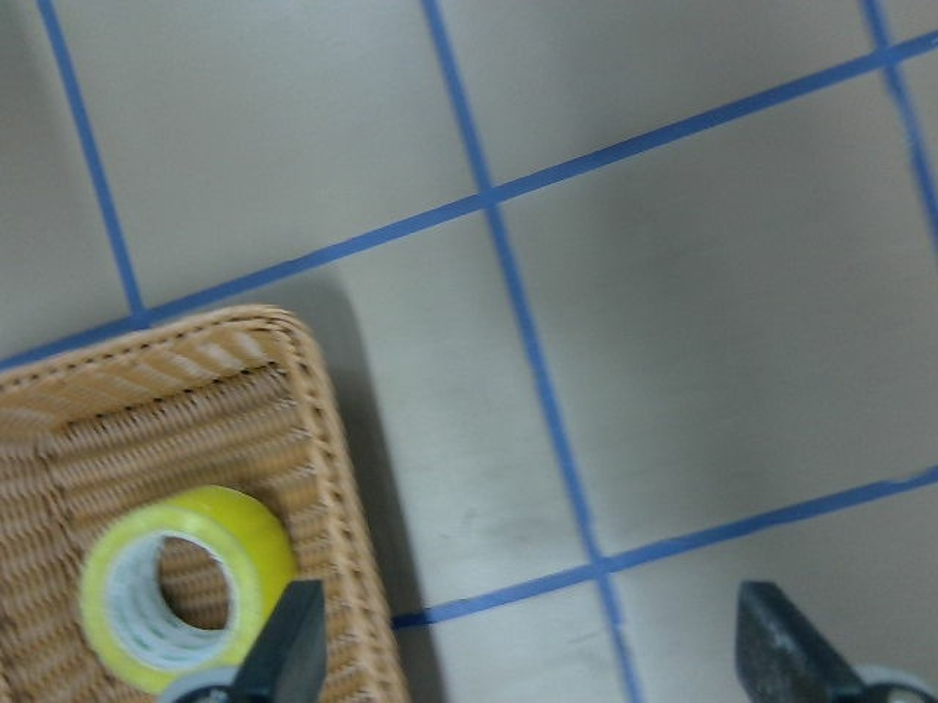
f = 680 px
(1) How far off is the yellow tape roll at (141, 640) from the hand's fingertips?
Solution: 34.7 cm
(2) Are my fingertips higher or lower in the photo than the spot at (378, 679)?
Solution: higher
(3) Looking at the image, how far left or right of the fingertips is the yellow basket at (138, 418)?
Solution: left by 23.7 cm
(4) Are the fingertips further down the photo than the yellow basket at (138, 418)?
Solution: yes
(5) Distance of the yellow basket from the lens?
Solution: 45.1 cm
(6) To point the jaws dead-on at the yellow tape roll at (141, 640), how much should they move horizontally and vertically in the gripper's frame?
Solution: left by 21.4 cm and down by 14.3 cm
